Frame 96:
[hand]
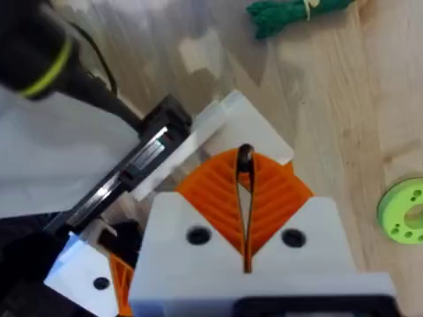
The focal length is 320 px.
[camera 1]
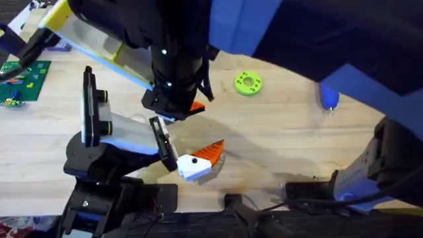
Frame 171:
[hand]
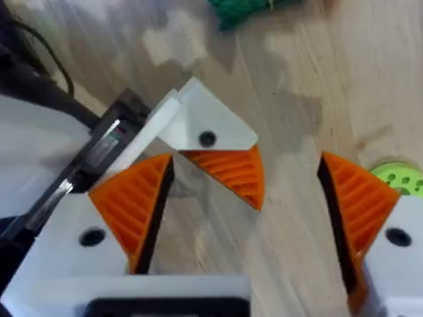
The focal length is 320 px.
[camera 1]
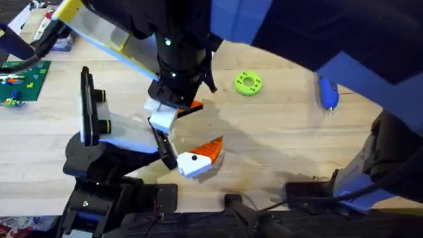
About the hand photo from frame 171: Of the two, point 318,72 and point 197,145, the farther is point 318,72.
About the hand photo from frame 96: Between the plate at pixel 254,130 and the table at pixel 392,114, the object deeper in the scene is the table.
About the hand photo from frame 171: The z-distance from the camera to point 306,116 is 35.9 cm.
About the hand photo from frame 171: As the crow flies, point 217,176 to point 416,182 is 29.3 cm.
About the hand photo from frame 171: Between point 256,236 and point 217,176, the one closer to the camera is point 217,176.
